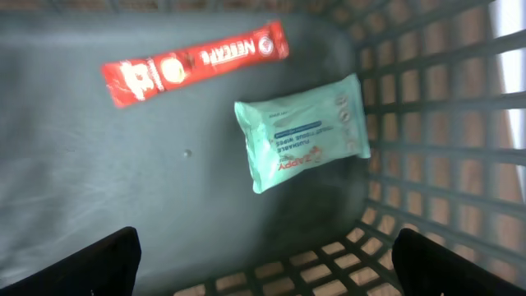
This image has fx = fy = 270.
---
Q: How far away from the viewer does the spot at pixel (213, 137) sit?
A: The depth is 0.240 meters.
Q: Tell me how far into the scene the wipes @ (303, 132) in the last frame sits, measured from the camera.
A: Around 0.245 meters.
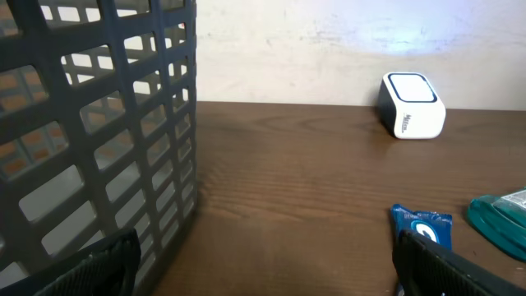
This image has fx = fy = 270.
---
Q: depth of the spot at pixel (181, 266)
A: Looks like 0.264 meters.
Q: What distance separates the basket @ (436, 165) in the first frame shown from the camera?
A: 0.221 meters, roughly.
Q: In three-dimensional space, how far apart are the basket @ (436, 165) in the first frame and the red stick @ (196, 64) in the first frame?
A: It's about 0.219 meters.
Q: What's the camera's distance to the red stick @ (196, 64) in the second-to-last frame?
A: Depth: 0.227 meters.
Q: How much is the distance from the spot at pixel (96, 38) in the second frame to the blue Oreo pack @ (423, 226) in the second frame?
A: They're about 0.316 meters apart.
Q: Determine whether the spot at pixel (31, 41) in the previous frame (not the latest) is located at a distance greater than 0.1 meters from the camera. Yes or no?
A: yes
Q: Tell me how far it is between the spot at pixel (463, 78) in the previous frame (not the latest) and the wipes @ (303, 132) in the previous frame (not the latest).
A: Close to 0.127 meters.
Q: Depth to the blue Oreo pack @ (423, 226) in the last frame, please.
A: 0.276 meters.
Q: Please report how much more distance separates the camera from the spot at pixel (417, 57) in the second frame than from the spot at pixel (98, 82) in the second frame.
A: The gap is 0.423 meters.
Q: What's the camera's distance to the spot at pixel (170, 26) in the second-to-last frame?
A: Close to 0.218 meters.
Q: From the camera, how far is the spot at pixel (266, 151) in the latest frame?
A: It's about 0.443 meters away.
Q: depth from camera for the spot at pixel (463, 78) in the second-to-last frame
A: I'd estimate 0.193 meters.
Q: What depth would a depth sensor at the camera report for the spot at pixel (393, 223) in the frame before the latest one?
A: Roughly 0.254 meters from the viewpoint.
